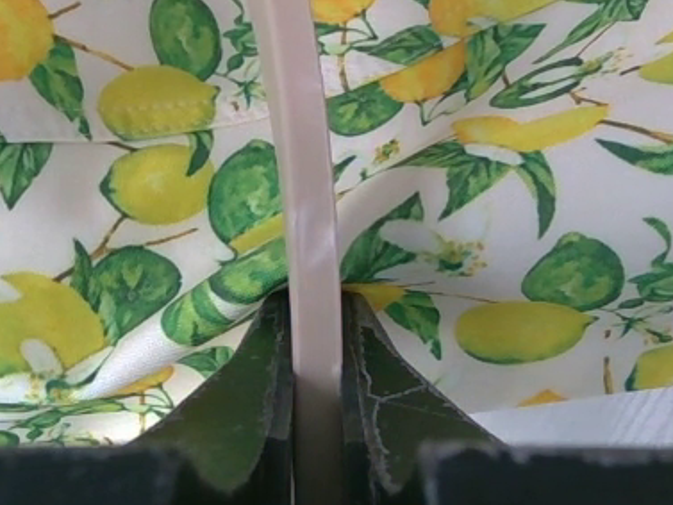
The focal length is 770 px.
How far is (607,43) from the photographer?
0.160 metres

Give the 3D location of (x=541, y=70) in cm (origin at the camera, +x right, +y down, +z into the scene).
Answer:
(4.3, -3.9, 16.2)

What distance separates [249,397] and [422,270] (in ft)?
0.214

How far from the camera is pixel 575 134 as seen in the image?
149mm

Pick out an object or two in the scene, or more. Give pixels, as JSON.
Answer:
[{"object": "pale beige plastic hanger", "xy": [281, 57]}]

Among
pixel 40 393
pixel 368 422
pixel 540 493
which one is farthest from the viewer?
pixel 40 393

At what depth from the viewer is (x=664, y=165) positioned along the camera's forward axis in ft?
0.479

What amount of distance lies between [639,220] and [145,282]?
0.311 feet

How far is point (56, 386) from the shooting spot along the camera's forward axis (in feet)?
0.477

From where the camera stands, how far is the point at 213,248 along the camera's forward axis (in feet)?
0.502

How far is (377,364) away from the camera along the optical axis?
10.4 cm

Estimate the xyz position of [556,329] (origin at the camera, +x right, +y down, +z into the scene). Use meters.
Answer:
(0.044, 0.015, 0.156)

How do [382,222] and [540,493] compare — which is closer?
[540,493]

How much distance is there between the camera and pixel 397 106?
0.544 ft

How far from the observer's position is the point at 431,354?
15.8 cm

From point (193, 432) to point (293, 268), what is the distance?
3.5 centimetres

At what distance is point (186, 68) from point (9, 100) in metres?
0.038

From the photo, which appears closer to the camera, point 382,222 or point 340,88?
point 382,222
